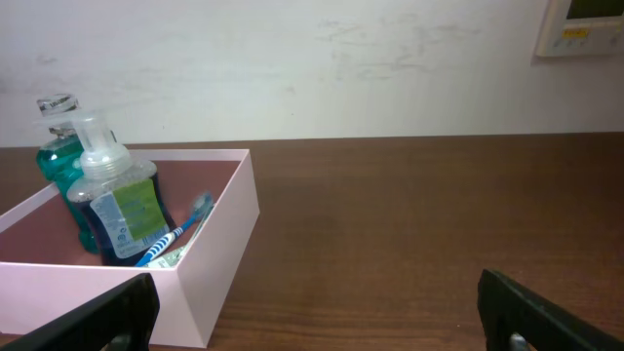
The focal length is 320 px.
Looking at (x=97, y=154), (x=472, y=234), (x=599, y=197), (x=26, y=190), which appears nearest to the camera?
(x=97, y=154)

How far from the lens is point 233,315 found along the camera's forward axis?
0.284 metres

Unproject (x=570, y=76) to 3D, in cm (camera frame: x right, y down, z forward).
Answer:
(44.4, -16.6, 53.1)

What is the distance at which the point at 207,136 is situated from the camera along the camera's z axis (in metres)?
0.645

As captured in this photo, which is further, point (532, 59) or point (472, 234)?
point (532, 59)

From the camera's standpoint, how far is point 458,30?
0.509m

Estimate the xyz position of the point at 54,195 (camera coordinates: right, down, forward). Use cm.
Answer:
(-26.9, 2.2, 33.0)

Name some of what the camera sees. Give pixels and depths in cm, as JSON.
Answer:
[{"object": "wall-mounted panel", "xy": [585, 24], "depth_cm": 47.4}]

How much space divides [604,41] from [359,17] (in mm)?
377

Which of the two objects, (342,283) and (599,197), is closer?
(342,283)

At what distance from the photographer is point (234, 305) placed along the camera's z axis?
29.3cm

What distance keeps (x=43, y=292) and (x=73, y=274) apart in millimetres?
41

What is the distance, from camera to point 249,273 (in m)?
0.328

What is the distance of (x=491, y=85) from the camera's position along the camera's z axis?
21.66 inches

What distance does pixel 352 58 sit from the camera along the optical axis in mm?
547

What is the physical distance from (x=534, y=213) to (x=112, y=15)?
2.338 feet

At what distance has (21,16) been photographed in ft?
1.811

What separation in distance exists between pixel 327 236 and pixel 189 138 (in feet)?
1.356
